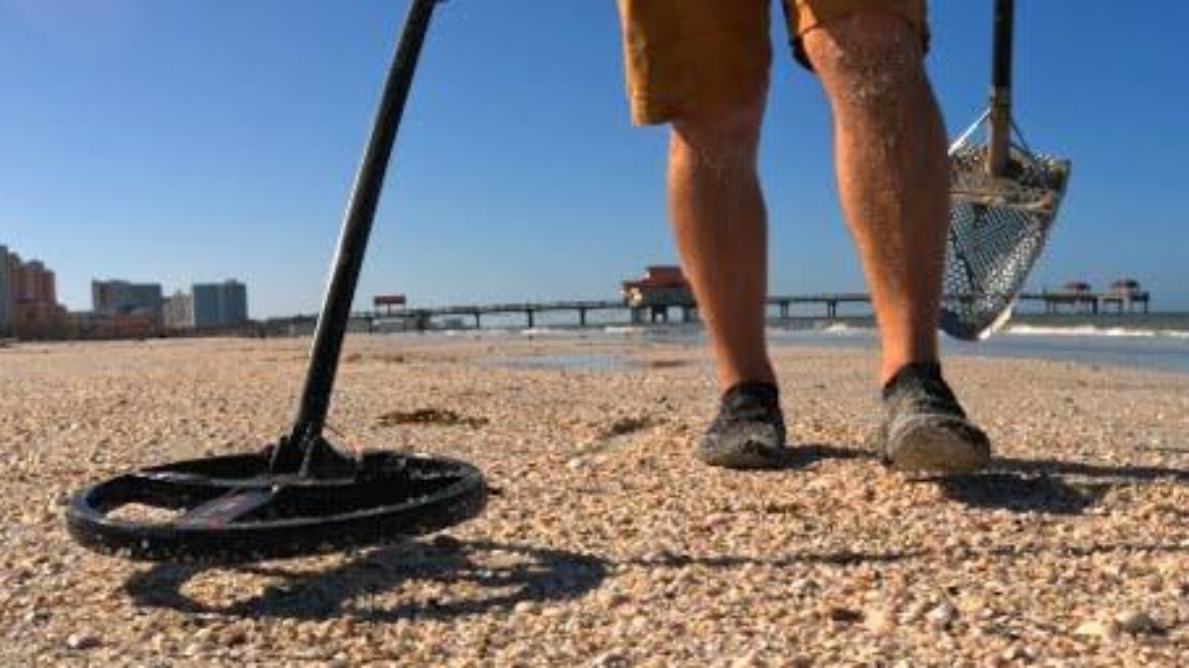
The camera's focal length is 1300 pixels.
Q: how far is the spot at <828, 35> from the gray shoe near <928, 425> in real life
Measure in m. Tell me briefly.
A: Just about 0.45m.
Q: Please compare the spot at <682, 27> and the gray shoe near <928, 425> and say which is nearer to the camera. Tell me briefly.
A: The gray shoe near <928, 425> is closest.
Q: Estimate how far the spot at <894, 271> lies from the spot at <878, 231> in the physical scene. Measure in m. Tell me briefly.
A: Approximately 0.05m.
Q: Depth estimate for the spot at <894, 271>, please. Measure in m. Tell me briefly.
A: About 1.40m from the camera.
Q: Find the depth of the spot at <828, 35>. Measure in m. Tell me briefly.
A: About 1.43m.
Q: Say the depth of the spot at <878, 231>. Measure in m. Tell me briefly.
A: Somewhere near 1.40m.
